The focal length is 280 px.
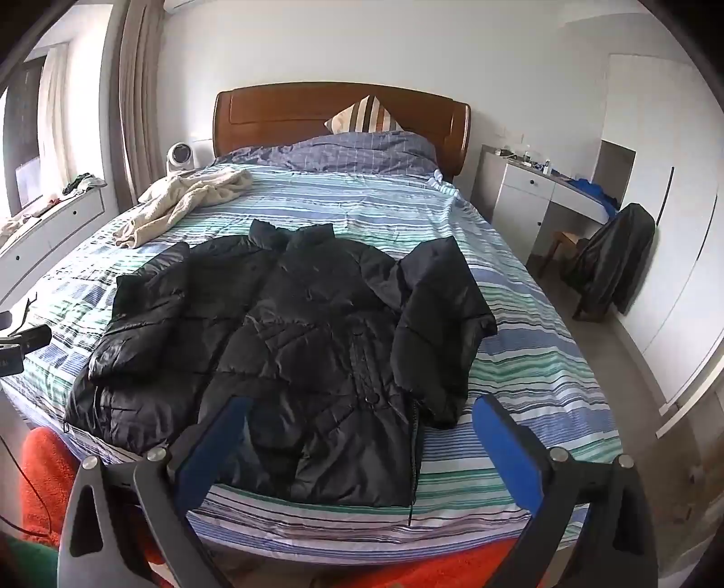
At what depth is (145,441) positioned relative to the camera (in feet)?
0.747

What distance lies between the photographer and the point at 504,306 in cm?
54.2

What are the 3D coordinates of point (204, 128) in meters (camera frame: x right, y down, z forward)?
(-1.230, -1.504, 1.635)

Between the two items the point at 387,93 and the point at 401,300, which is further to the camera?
the point at 387,93

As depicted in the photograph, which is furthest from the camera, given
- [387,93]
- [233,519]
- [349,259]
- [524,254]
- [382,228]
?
[524,254]

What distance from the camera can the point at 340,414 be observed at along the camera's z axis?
0.952 feet

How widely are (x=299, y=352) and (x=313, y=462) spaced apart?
5.72 inches

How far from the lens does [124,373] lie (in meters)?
0.259

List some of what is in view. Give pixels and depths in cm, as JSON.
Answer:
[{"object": "black quilted puffer jacket", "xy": [289, 343], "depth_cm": 36.2}]

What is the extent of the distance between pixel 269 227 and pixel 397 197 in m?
0.639

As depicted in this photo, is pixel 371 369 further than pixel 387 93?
No

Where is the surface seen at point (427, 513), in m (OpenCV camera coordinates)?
(0.080, 0.222, 0.247)

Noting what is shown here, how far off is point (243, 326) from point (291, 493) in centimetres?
24.2

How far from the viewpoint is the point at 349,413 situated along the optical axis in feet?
0.957

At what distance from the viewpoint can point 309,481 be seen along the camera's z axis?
0.238 meters

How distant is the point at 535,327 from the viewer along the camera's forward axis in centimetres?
51.5

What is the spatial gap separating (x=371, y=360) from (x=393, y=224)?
1.985 feet

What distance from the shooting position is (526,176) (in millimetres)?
1397
